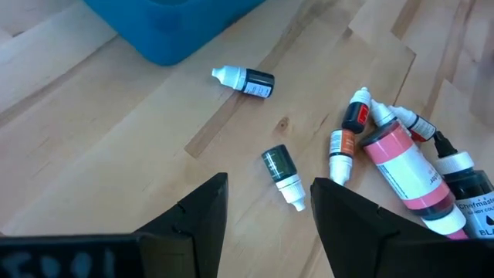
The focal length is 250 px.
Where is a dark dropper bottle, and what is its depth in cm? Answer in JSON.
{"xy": [281, 171], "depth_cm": 17.7}
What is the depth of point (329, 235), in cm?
8.8
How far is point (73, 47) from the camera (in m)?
0.174
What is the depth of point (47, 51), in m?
0.167
